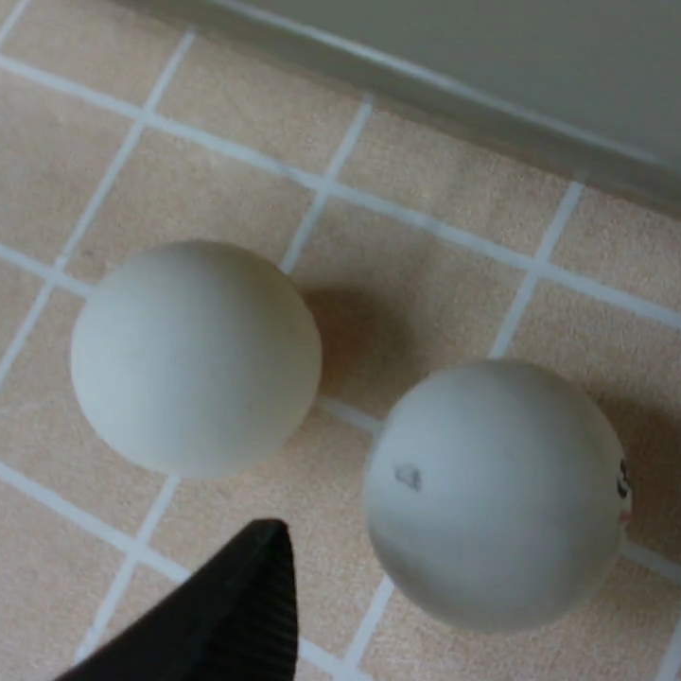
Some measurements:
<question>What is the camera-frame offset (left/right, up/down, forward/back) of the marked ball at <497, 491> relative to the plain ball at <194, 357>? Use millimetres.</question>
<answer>45 to the right, 17 down and 18 back</answer>
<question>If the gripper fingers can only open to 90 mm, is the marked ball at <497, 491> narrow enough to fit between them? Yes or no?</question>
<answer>yes</answer>
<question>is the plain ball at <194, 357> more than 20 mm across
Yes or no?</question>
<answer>yes</answer>
